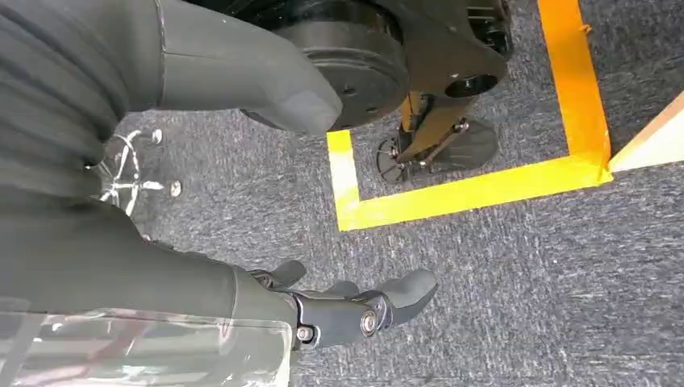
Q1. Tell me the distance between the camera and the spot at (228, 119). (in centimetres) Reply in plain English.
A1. Maybe 101.2 cm.

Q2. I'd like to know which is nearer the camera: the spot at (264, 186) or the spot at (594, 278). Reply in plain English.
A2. The spot at (594, 278), I think.

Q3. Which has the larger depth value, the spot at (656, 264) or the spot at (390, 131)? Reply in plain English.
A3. Looks like the spot at (390, 131).

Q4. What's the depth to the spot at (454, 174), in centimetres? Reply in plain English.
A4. About 70.6 cm from the camera.

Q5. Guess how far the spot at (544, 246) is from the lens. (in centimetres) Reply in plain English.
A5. That's 62.1 cm.

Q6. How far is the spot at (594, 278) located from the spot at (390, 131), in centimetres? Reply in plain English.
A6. The distance is about 46.7 cm.

